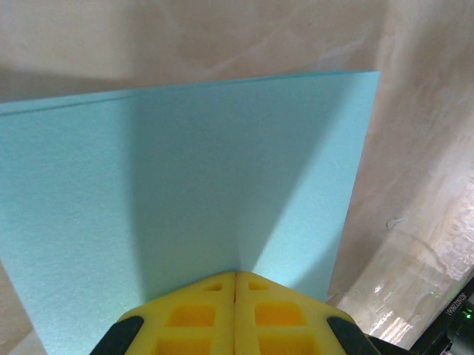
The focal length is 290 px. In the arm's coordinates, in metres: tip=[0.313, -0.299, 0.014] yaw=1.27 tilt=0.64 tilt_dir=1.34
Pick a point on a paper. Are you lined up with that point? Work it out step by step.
Paper: pixel (142, 192)
Where the gripper would land if it went straight down: (234, 285)
Offset right in the picture ≈ -0.025 m
Offset up in the picture ≈ 0.040 m
Picture right, in the arm's axes = (cos(yaw), sin(yaw)) = (cos(1.27), sin(1.27)) = (0.296, 0.955)
Picture up, in the arm's axes = (-sin(yaw), cos(yaw)) = (-0.955, 0.296)
Move = offset right * picture right + offset up * picture up = -0.025 * (0.296, 0.955) + 0.040 * (-0.955, 0.296) = (-0.046, -0.012) m
Goal = tip + move = (0.313, -0.299) + (-0.046, -0.012) = (0.267, -0.311) m
Length of the move = sqrt((-0.046)^2 + (-0.012)^2) = 0.048 m
Lined up (within 0.02 m)? 0.048 >= 0.02, so no
